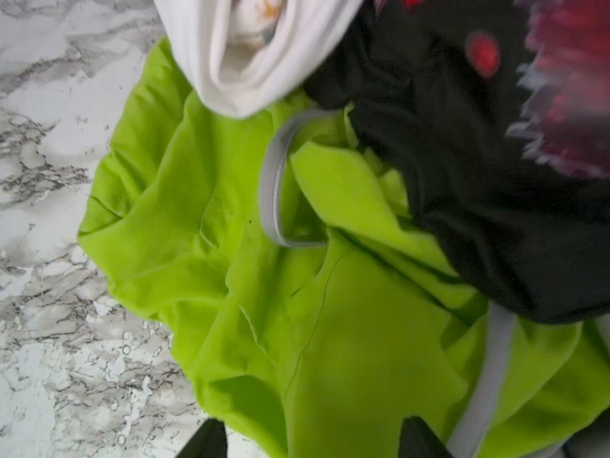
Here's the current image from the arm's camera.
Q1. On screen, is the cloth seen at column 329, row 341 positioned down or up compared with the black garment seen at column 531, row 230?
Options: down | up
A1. down

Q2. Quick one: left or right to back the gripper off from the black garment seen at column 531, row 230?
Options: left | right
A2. left

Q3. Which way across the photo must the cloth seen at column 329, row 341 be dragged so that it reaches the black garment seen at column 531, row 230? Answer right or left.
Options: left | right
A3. right

